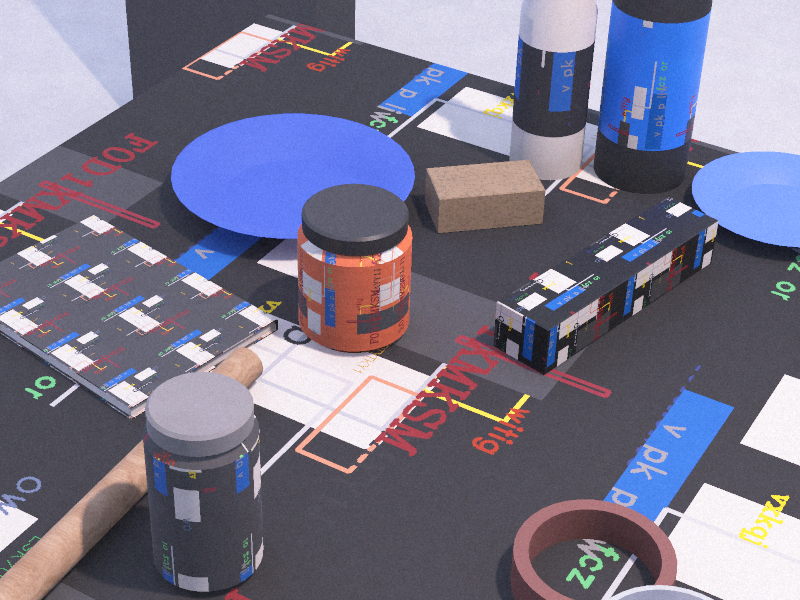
> How long would a straight line from the plate at 282,169 to the box at 484,196 be?
~17.9 cm
> From where the camera is, is the book at 120,313 the more distant one compared to the plate at 282,169?
no
> Not the pixel distance, the real one: how far is pixel 524,399 from the jar at 354,268?
~14.3 cm
> Check whether the jar at 354,268 lies at a greater depth than the box at 484,196.
no
> What's the z-distance of pixel 699,137 from the camera?
~292.7 cm
> How far from the camera would you say pixel 463,226 is?
~120.7 cm
